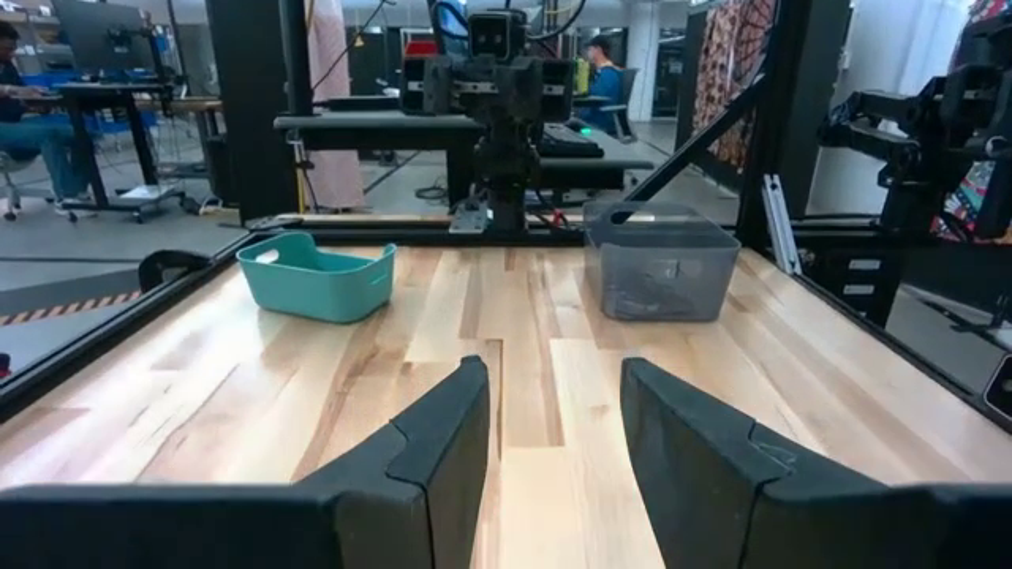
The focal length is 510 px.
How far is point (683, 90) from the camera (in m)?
4.981
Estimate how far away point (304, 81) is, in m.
1.088
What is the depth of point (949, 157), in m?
0.674
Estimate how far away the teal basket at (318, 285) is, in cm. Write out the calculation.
Physical size ≈ 15.2 cm
Opposite edges: (240, 266), (391, 287)
Size in the image = sqrt((391 - 240)^2 + (287 - 266)^2) = 152 px
Depth = focal length * physical size / size in the image = 510 * 15.2 / 152 = 51.0 cm
